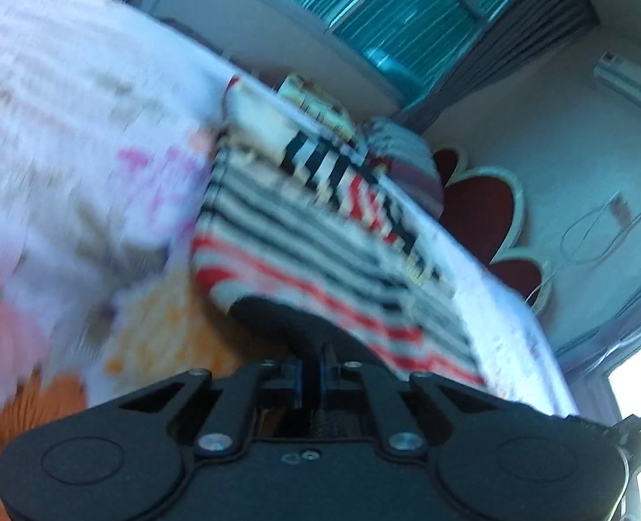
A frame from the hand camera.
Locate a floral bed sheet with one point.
<81, 173>
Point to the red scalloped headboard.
<485, 204>
